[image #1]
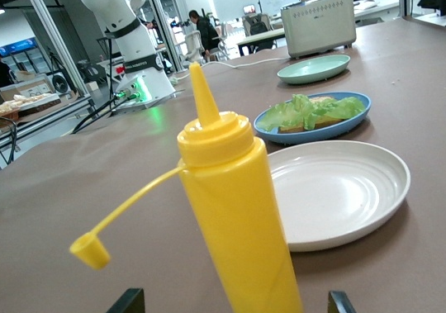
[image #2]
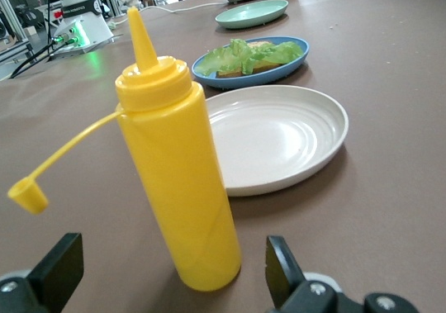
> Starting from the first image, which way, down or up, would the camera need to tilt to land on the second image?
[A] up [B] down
B
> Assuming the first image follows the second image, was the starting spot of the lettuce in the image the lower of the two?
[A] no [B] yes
A
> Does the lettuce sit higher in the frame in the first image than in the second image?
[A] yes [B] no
B
